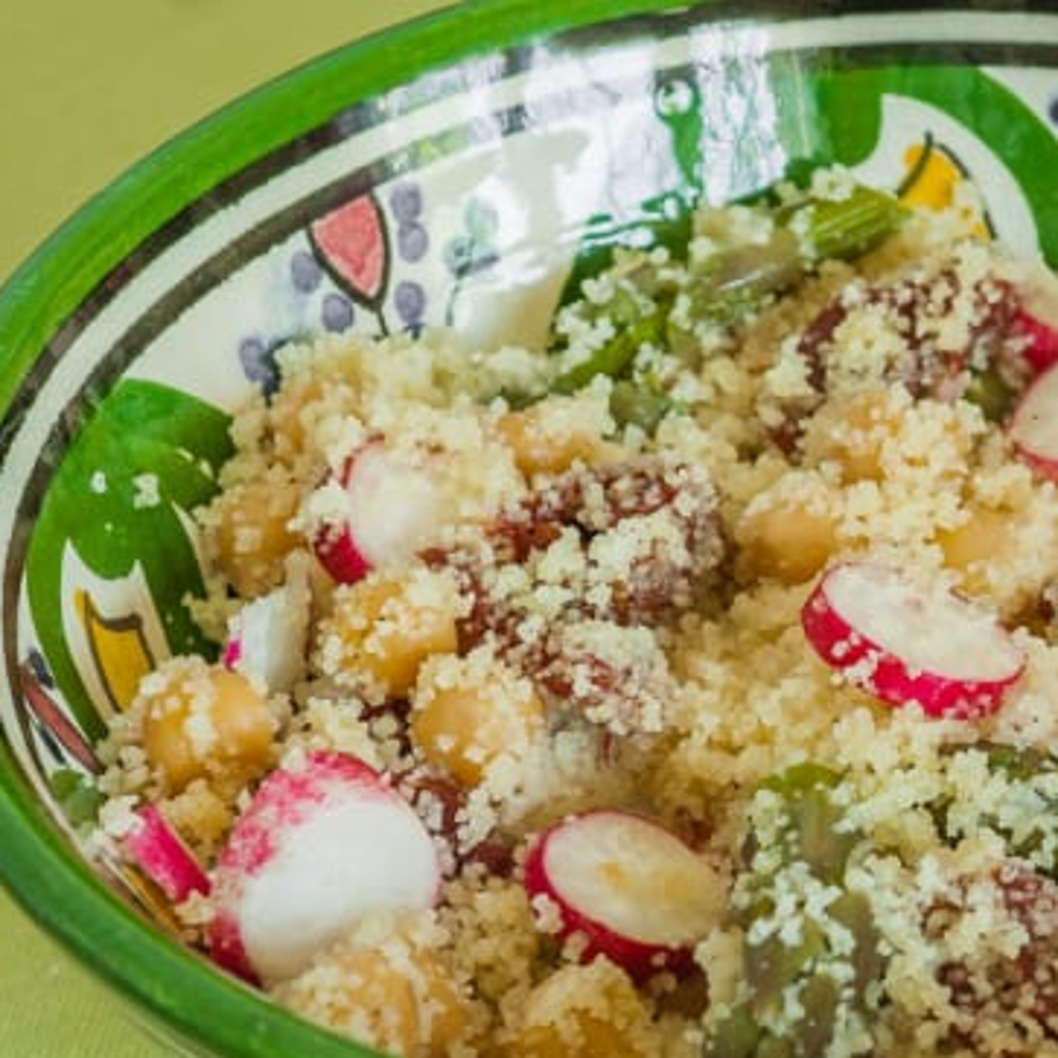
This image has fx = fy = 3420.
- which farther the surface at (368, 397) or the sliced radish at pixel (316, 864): the surface at (368, 397)
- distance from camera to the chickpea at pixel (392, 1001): 12.6 inches
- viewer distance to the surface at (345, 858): 13.3 inches
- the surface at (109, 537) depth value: 14.4 inches
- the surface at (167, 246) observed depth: 14.6 inches
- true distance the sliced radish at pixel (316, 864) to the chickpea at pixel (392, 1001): 0.9 inches
